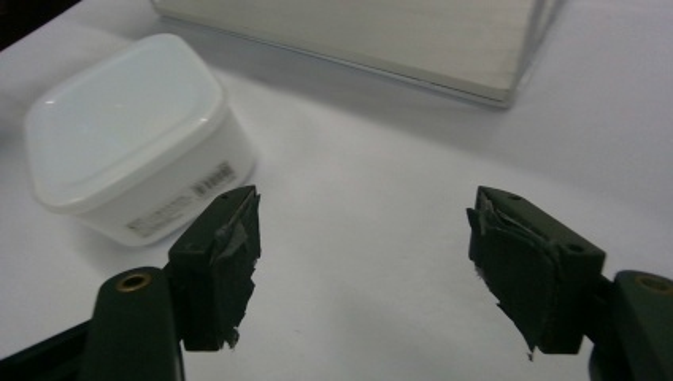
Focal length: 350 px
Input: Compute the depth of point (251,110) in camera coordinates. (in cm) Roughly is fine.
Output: 28 centimeters.
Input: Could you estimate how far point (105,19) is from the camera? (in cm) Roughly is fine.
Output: 42 centimeters.
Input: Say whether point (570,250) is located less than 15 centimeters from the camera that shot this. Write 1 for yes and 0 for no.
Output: 1
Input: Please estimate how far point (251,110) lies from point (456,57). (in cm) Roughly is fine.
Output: 16 centimeters.
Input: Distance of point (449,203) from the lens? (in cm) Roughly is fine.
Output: 20 centimeters.
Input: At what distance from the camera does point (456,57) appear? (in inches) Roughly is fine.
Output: 10 inches.
